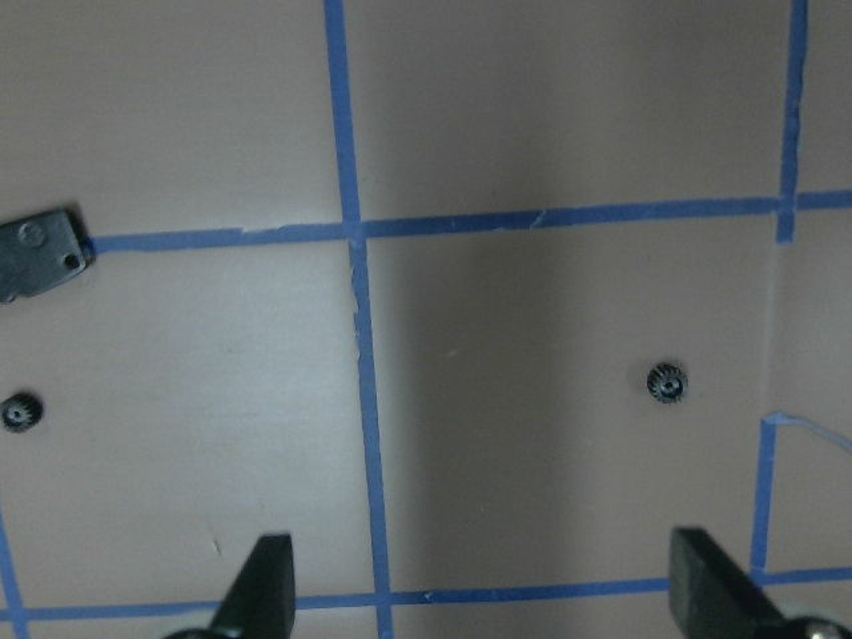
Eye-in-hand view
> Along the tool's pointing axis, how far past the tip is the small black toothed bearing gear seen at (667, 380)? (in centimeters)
20.5 cm.
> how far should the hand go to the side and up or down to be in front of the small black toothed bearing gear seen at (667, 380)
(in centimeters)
12.6 cm to the right; 0.0 cm up.
